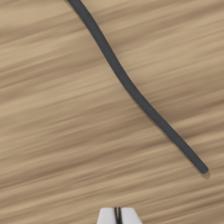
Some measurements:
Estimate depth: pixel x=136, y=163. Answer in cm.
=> 19.6 cm
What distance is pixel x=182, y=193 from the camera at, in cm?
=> 20.5 cm
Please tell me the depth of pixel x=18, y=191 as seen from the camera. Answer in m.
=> 0.195 m
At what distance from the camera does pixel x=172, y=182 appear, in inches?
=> 8.0 in
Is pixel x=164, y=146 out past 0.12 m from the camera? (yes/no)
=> yes
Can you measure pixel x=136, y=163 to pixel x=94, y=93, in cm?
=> 5.0 cm
